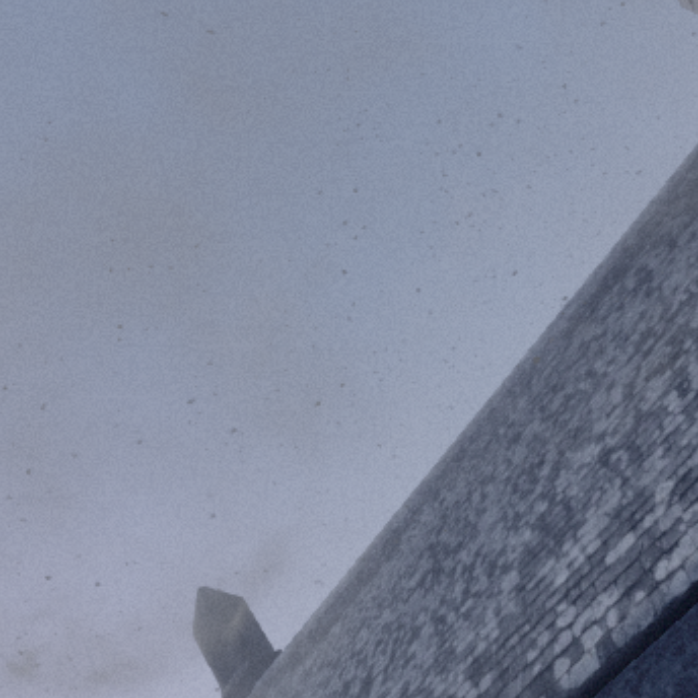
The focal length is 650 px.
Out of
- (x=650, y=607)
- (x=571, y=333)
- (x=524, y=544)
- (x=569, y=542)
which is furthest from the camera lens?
(x=571, y=333)

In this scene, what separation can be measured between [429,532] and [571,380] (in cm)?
501

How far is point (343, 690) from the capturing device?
1378 centimetres

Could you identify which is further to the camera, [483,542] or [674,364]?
[483,542]

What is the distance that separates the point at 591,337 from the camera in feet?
42.5

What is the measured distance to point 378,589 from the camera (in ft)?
51.5

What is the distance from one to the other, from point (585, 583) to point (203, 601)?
1669 centimetres

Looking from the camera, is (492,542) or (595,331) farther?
(595,331)

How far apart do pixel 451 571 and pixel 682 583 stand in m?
5.98

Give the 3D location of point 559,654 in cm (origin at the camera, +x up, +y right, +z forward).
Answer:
(-410, 283, 813)

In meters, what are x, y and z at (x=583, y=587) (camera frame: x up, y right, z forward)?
(-3.33, 3.28, 8.49)

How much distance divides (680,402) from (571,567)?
2879 millimetres

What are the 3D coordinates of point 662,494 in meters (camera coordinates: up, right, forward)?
(-1.96, 4.22, 8.17)

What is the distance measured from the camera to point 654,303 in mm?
11343

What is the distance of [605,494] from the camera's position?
9.29 m

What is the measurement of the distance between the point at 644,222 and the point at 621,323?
3331mm

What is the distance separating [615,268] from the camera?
1397 centimetres

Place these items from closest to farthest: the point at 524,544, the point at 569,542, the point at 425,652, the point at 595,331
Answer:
the point at 569,542, the point at 524,544, the point at 425,652, the point at 595,331

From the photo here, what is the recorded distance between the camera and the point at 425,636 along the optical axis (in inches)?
461

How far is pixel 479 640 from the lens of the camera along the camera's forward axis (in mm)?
10000

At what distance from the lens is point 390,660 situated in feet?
41.0

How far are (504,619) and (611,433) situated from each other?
3450mm
